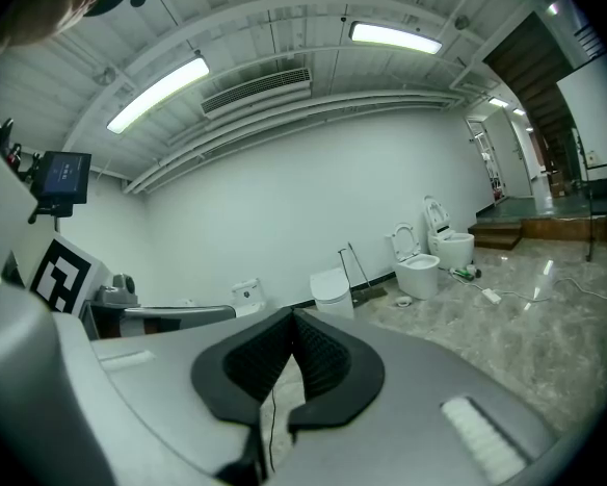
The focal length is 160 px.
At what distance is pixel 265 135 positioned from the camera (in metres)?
1.87

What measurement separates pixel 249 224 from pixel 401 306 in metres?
2.05

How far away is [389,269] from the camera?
7.137 ft

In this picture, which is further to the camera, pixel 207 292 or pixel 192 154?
pixel 207 292

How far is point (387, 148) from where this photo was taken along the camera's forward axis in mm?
2002

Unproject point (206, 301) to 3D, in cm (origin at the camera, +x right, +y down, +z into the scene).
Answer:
(-145.3, 90.6, 208.5)

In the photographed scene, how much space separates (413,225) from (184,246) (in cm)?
344.1

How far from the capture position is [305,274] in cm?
211.9

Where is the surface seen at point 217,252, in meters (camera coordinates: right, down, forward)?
(-1.194, 0.144, 2.026)

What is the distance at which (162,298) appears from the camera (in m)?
1.99

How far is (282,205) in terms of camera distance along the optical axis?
79.21 inches

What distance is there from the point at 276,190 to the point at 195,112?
1.46 metres

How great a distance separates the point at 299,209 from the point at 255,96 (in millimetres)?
1442

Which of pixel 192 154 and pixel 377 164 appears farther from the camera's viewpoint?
pixel 377 164

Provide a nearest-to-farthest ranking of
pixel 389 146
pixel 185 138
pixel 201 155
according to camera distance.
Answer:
pixel 185 138, pixel 201 155, pixel 389 146

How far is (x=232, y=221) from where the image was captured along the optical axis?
6.554 feet

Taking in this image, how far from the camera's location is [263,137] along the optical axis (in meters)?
1.87

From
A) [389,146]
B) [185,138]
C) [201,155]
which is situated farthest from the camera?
[389,146]

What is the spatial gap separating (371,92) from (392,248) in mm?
2030

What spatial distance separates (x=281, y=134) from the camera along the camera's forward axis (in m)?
1.88

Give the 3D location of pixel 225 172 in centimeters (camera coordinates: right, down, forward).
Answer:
(-110.3, -98.8, 193.2)

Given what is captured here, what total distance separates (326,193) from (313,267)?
3.348 feet

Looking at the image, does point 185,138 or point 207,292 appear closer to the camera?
point 185,138
